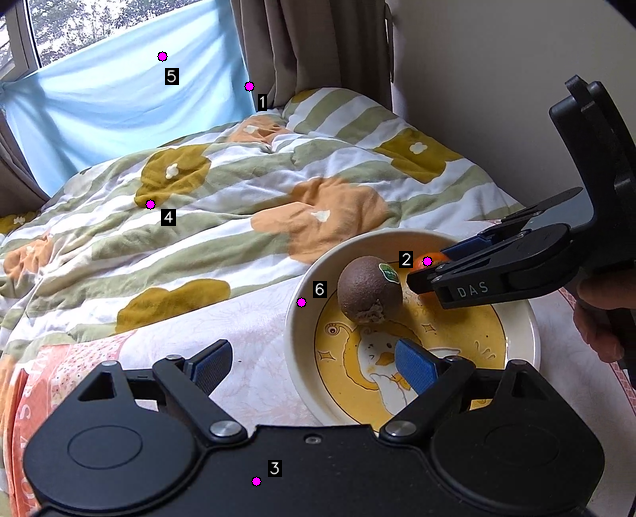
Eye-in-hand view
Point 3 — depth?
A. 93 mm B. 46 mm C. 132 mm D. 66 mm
B. 46 mm
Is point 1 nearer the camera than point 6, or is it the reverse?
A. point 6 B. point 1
A. point 6
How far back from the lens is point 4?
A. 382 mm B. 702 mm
B. 702 mm
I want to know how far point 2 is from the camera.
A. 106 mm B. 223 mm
B. 223 mm
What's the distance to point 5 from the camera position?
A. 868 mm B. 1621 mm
A. 868 mm
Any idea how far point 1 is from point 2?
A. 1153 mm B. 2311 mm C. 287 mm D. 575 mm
A. 1153 mm
